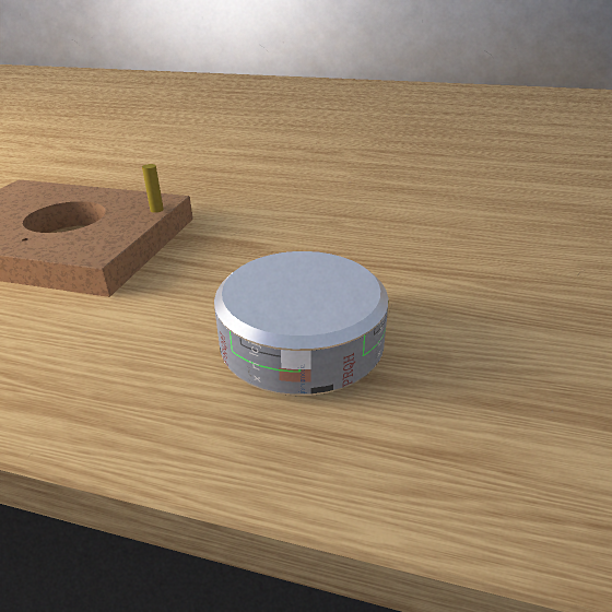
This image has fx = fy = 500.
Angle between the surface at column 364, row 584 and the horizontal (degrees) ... 90
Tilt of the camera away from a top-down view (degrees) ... 56
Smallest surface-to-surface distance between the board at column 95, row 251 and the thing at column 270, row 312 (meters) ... 0.083
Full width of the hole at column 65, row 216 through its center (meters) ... 0.055
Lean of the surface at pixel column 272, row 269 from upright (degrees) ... 90
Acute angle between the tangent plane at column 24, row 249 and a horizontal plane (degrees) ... 0
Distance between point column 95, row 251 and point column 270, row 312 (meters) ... 0.145
